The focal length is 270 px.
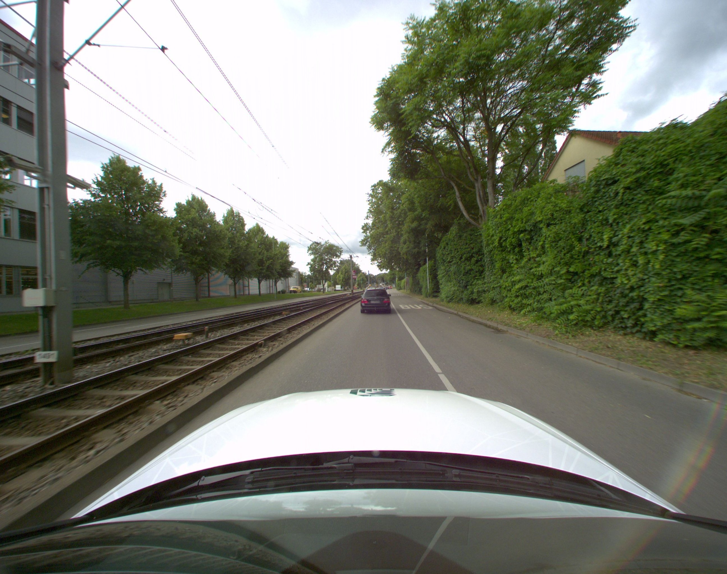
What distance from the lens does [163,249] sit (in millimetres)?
23231

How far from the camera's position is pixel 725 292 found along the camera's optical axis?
14.8 feet

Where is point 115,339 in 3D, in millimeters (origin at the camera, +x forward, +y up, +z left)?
(8386, -1653, 7784)

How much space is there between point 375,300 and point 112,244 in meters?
20.4

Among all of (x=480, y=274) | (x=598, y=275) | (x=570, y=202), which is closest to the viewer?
(x=598, y=275)

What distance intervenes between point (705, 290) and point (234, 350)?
951cm

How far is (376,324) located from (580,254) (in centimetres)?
690

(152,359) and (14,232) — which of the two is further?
(14,232)

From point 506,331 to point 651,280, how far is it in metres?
4.32

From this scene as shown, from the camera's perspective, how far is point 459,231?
17663mm

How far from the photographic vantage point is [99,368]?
551cm

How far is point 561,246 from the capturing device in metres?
7.46

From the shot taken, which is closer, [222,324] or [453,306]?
[222,324]

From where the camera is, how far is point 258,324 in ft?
39.1

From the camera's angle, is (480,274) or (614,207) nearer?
(614,207)

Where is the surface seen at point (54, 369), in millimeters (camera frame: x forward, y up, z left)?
(5315, -1630, 6142)

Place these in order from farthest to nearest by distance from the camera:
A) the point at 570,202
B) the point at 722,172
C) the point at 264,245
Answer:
the point at 264,245
the point at 570,202
the point at 722,172

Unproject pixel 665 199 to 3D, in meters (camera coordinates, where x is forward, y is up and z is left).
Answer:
(4.78, 1.49, -5.22)

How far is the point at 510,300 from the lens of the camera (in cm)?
1067

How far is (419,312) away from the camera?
16040 millimetres

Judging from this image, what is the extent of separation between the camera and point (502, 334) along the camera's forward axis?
847 cm

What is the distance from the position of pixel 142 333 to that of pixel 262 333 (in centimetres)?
478

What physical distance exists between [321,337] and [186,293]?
41.3 m
